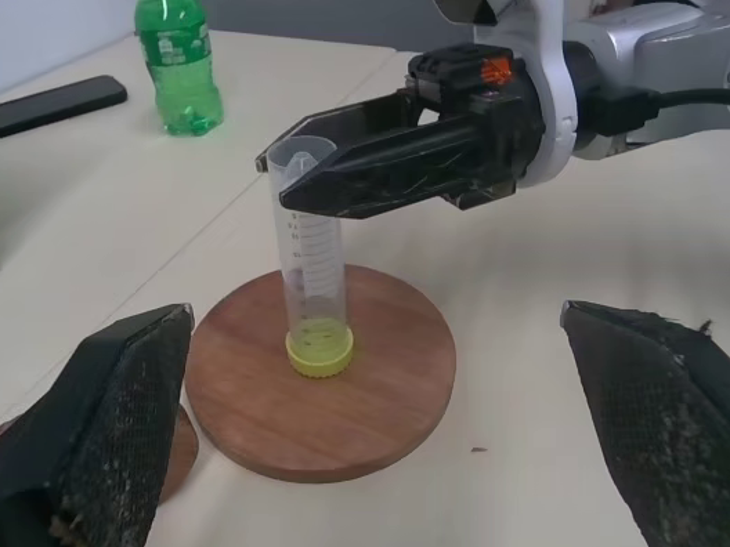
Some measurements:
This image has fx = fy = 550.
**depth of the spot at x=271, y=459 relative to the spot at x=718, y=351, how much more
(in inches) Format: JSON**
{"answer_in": 6.3}

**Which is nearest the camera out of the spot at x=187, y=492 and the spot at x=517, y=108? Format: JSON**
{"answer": "spot at x=517, y=108"}

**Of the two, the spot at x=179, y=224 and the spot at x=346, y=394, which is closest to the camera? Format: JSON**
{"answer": "spot at x=346, y=394"}

